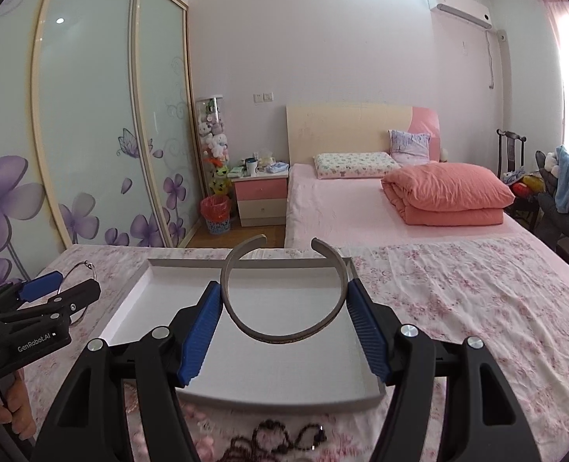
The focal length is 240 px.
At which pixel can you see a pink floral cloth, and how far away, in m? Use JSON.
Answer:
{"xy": [461, 300], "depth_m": 0.261}

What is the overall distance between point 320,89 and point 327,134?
1.410 feet

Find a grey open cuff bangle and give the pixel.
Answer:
[286,338]

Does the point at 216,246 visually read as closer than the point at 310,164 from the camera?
Yes

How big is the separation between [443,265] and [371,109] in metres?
1.971

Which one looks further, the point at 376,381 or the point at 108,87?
the point at 108,87

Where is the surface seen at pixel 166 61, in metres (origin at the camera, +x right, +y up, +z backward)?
(-0.954, 1.360, -1.411)

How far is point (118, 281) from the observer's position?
1.166ft

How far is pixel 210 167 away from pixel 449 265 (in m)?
2.114

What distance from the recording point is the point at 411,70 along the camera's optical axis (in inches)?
65.89

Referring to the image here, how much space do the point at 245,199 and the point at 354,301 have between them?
195.8 cm

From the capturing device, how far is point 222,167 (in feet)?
6.749

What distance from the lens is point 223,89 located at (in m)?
1.887

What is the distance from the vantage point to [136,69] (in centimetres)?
104.7

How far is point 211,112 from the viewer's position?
1828 millimetres

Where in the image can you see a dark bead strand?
[269, 438]

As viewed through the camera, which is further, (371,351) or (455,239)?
(455,239)

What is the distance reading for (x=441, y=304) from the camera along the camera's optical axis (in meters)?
0.259

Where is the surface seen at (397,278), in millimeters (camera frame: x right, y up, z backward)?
(168, -72, -327)

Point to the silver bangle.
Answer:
(87,265)

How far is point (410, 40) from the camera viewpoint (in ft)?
5.006
